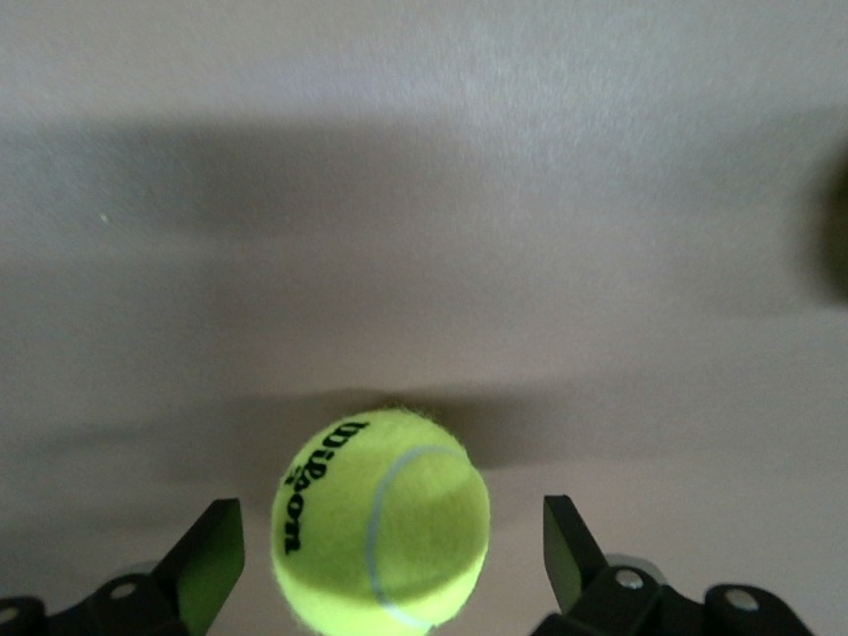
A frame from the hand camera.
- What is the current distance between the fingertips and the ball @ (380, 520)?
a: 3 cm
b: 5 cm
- a
